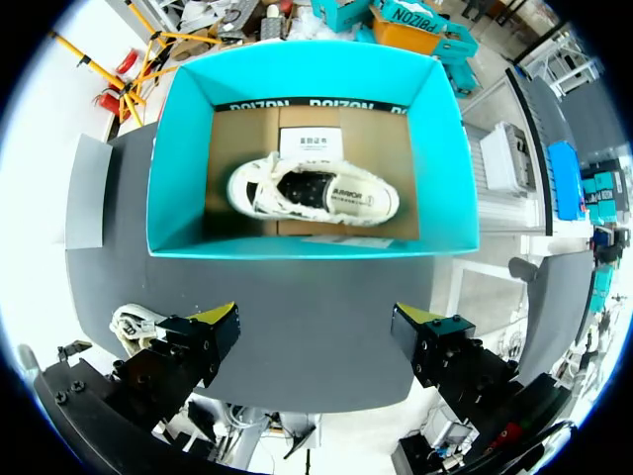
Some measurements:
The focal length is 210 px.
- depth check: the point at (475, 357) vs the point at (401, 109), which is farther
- the point at (401, 109)
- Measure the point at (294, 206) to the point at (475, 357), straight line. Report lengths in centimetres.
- 22.8 cm
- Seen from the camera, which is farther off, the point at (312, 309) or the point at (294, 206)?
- the point at (312, 309)
